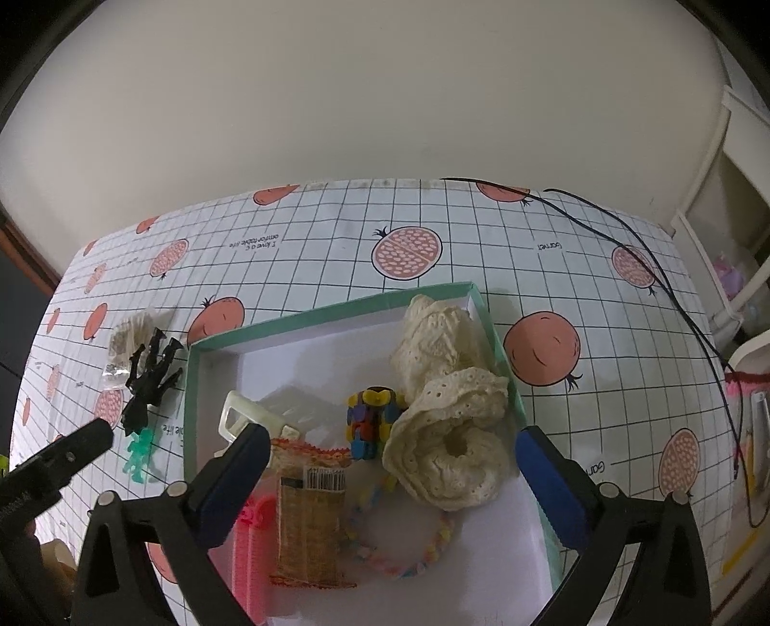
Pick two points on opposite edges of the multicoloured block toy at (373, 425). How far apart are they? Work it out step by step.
Real span ≈ 4.4 cm
Edge pixels: (371, 460), (376, 386)
Span in the image = √((376 − 371)² + (460 − 386)²) = 74 px
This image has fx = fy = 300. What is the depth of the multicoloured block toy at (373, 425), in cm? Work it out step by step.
Depth = focal length × real span / span in the image = 300 × 4.4 / 74 = 17.8 cm
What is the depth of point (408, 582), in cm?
13.4
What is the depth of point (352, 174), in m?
0.328
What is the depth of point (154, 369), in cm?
20.6
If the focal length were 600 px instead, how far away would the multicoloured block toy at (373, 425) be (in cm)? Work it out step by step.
Depth = focal length × real span / span in the image = 600 × 4.4 / 74 = 35.7 cm
